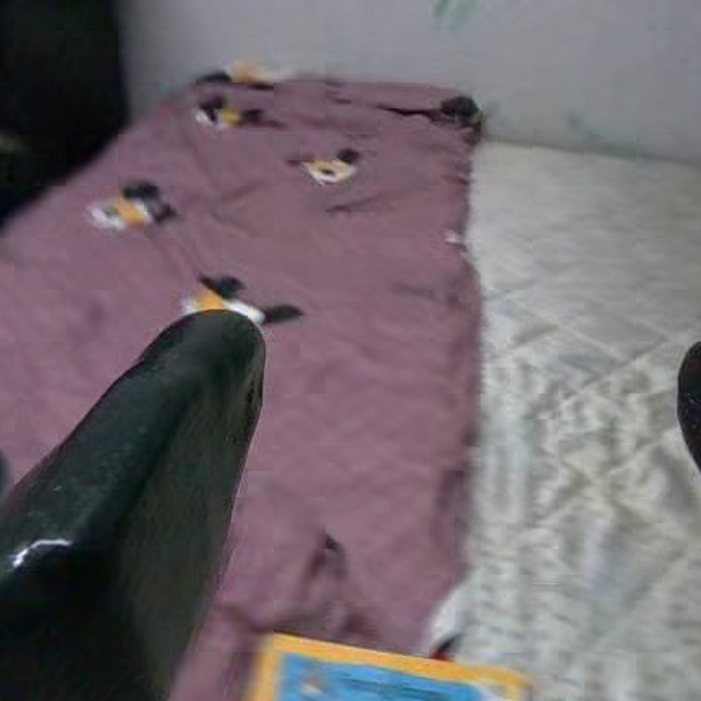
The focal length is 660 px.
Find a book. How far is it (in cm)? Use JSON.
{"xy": [297, 671], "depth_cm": 38.8}
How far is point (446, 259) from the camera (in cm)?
86.9
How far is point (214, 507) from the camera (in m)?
0.08
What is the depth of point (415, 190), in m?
1.04
